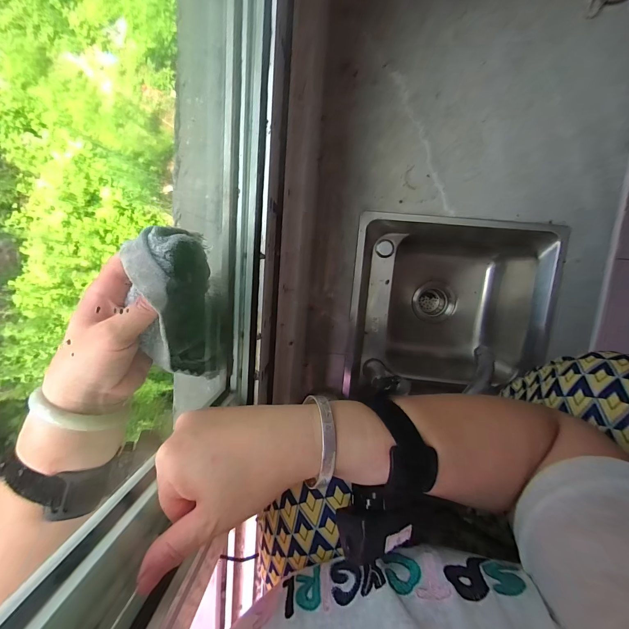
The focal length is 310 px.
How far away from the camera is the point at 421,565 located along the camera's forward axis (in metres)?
0.220

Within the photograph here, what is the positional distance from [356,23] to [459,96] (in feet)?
0.755

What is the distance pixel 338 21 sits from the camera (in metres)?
0.550

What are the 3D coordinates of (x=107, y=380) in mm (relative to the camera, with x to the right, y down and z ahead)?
(-155, 49, 228)

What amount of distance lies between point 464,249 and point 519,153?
25.3 centimetres

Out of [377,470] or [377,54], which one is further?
[377,54]

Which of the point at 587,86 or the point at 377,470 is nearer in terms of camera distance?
the point at 377,470

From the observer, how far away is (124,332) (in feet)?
0.722

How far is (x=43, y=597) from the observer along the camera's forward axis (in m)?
0.139

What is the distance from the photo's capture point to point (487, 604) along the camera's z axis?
186mm

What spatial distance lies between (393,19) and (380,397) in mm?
698

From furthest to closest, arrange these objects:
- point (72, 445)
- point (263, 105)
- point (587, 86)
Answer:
1. point (587, 86)
2. point (263, 105)
3. point (72, 445)

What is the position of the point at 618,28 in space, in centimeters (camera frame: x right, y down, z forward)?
(53.8, -50.7, 54.0)

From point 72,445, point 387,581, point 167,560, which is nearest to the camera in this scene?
point 167,560

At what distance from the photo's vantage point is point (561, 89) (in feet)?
1.799

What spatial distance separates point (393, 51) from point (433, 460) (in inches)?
27.57

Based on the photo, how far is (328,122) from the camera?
1.934 feet

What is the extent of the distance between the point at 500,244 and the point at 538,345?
0.248m

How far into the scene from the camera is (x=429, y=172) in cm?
59.2

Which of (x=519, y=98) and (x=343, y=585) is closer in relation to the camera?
(x=343, y=585)

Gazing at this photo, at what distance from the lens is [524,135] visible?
1.843ft

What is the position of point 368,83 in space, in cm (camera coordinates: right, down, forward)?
(10.2, -44.0, 58.0)

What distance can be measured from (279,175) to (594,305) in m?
0.635
